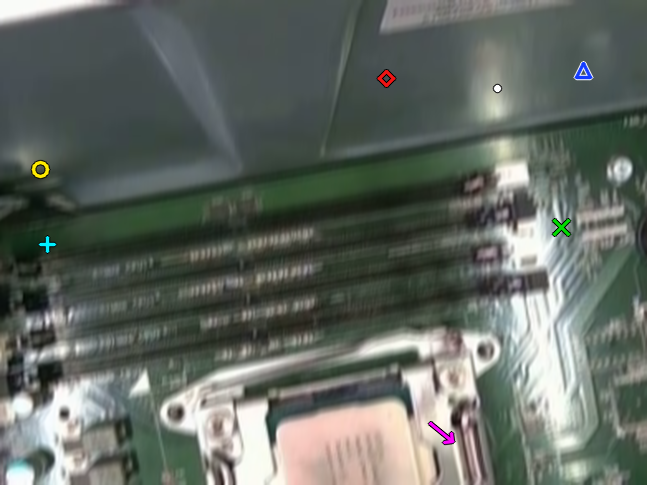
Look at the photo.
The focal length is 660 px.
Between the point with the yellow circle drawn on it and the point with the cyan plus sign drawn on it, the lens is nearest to the point with the yellow circle drawn on it.
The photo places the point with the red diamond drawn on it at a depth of 122 millimetres.
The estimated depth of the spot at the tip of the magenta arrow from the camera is 189 millimetres.
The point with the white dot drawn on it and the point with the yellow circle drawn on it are 104 millimetres apart.
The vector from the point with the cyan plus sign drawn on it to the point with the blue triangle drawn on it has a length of 149 millimetres.
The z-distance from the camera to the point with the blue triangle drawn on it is 142 millimetres.
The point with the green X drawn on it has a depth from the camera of 200 millimetres.
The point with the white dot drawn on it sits 145 millimetres from the camera.
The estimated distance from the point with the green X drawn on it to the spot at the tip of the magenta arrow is 73 millimetres.
